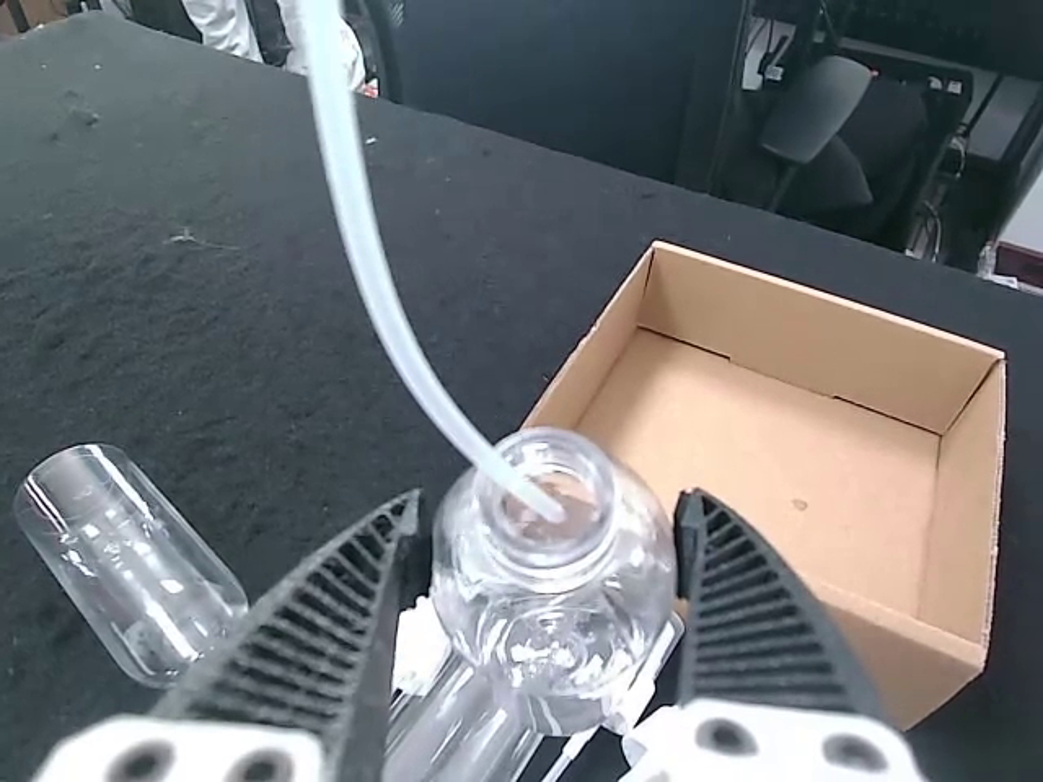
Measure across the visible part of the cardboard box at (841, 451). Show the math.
Real size ≈ 18.7 cm
Opposite edges: (628, 279), (993, 574)
Apparent size = √((993 − 628)² + (574 − 279)²) = 469 px
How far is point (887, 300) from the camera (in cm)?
40.9
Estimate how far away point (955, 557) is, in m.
0.269
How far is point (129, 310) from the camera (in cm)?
39.4
